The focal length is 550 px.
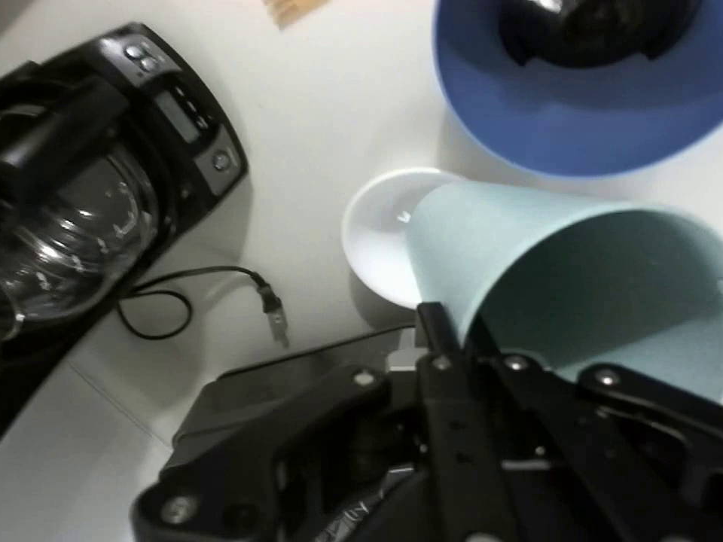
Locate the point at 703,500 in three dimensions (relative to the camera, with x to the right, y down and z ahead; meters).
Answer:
(0.063, 0.043, 0.103)

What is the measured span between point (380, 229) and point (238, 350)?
0.826 feet

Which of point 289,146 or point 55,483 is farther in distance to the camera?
point 55,483

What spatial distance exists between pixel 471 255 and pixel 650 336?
0.070 metres

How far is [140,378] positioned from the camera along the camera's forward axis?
27.77 inches

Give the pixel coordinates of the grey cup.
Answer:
[455,226]

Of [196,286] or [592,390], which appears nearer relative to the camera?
[592,390]

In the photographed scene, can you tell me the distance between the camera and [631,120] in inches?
13.46

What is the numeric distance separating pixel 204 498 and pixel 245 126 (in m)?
0.397

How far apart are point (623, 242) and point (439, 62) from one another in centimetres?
16.9

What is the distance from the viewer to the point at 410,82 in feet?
1.284

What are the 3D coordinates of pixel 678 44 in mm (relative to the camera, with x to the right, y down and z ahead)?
(185, -132, 329)

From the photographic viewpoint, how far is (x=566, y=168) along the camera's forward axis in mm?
337

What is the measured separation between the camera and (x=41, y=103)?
0.387 meters

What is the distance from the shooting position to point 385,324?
54.2cm

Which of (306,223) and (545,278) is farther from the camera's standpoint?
(306,223)

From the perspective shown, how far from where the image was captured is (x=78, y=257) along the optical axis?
1.215 ft

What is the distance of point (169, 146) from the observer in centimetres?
41.1
